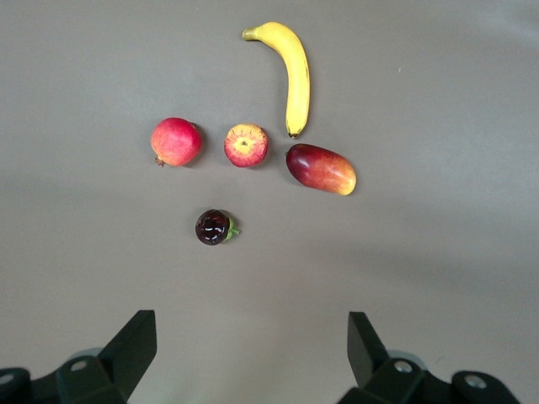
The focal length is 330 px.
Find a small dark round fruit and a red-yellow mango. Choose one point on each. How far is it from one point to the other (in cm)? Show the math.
Small dark round fruit: at (215, 227), depth: about 55.4 cm
Red-yellow mango: at (320, 168), depth: about 51.6 cm
Difference across the image: about 19.7 cm
Depth difference = 55.4 - 51.6 = 3.8 cm
Straight-line distance = sqrt(difference across the image^2 + depth difference^2) = sqrt(19.7^2 + 3.8^2) = 20.1 cm
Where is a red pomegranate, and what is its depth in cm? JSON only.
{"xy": [176, 140], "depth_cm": 51.6}
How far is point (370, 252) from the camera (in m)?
0.585
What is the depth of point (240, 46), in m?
0.546
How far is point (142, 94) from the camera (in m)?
0.572
